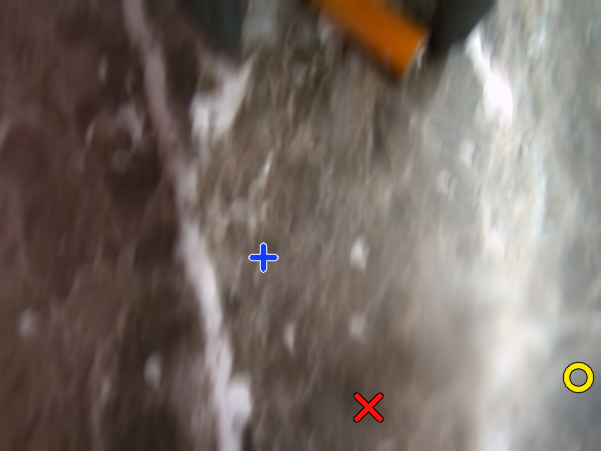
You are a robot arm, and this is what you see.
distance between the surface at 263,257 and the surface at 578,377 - 0.079 m.
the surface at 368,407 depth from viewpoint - 0.084 m.
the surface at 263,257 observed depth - 0.092 m.
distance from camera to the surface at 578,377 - 0.080 m.
